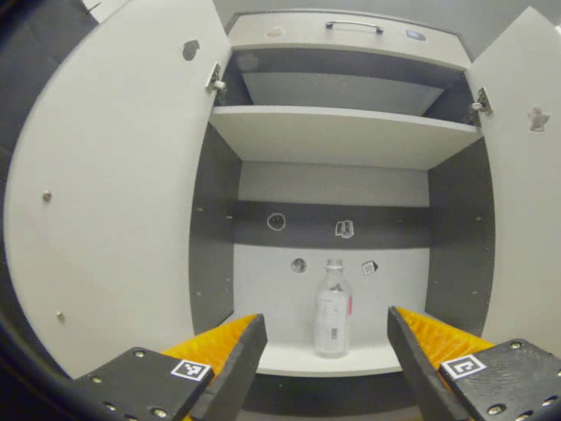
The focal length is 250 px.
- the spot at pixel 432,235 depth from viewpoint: 52 cm
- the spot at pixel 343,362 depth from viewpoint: 35 cm
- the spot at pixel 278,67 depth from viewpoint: 43 cm
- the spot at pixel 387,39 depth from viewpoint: 32 cm
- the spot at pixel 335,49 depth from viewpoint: 35 cm
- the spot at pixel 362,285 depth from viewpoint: 53 cm
